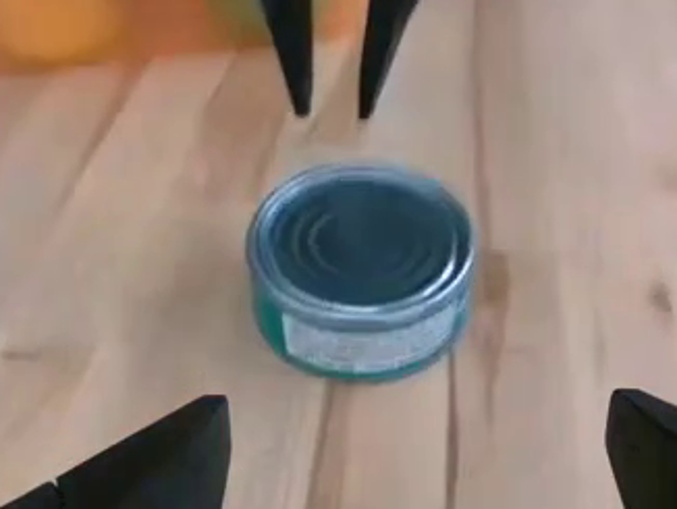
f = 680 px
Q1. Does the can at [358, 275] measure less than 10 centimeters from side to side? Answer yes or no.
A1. yes

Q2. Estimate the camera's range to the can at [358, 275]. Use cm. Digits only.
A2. 23.6

